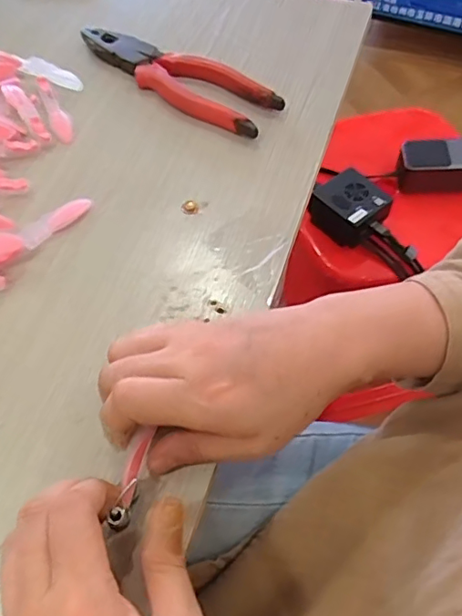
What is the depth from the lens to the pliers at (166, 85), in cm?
42.1
